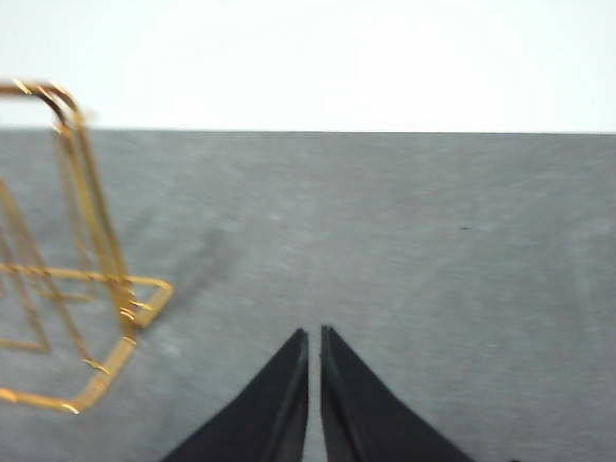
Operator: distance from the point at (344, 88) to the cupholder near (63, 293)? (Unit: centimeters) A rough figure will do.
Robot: Looks like 47 centimeters.
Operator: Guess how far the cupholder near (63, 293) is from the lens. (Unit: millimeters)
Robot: About 388 millimeters from the camera.
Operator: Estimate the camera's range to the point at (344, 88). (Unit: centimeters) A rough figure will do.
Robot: Depth: 69 centimeters.
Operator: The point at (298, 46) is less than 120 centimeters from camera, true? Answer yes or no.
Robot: yes
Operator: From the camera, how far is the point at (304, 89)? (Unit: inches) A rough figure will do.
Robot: The camera is 28 inches from the point at (304, 89).
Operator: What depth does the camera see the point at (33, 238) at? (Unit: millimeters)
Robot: Looks like 473 millimeters.
